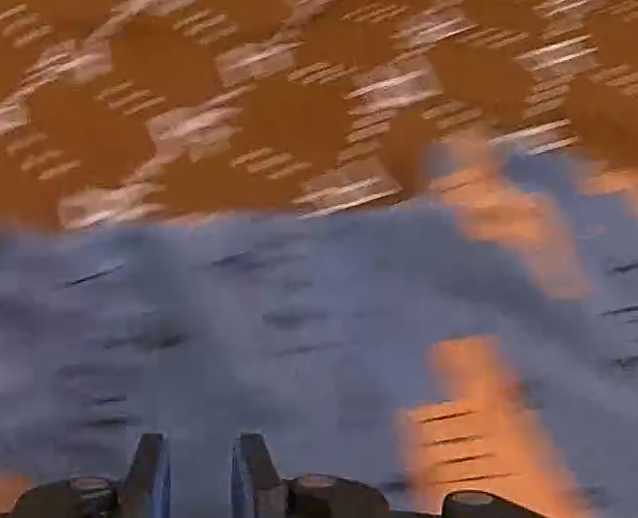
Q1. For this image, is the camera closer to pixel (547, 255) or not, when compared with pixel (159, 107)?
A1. yes

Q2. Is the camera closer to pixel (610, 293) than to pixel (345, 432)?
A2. no

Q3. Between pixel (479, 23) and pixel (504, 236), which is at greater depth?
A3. pixel (479, 23)

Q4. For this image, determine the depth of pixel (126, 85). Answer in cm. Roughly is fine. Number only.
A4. 36

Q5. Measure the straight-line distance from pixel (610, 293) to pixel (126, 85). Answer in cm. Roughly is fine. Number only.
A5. 26

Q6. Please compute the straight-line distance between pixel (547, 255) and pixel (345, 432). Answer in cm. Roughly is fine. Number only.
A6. 12

